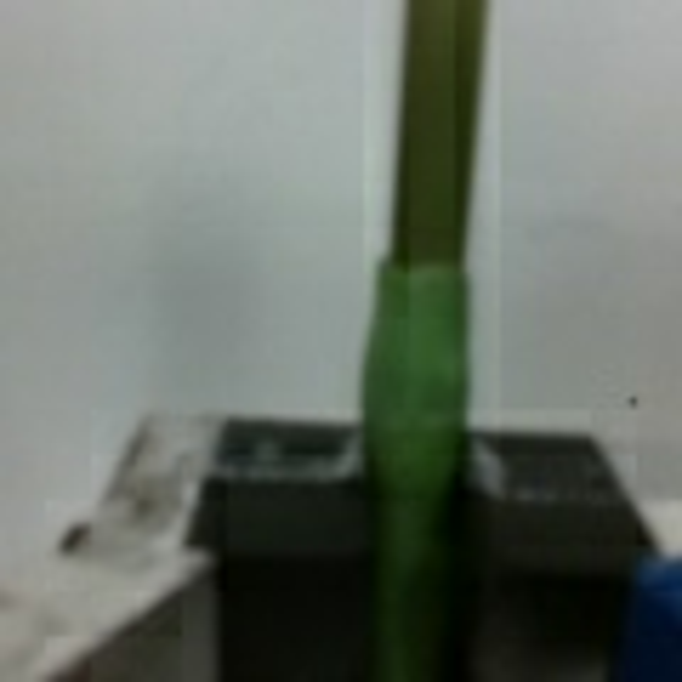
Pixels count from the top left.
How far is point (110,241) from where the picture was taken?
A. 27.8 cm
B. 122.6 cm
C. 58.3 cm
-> A.
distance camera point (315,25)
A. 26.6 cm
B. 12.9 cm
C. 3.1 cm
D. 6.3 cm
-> A.
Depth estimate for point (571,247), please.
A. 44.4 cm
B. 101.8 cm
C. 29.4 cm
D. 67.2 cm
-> C.
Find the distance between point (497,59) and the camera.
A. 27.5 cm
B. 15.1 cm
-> A.
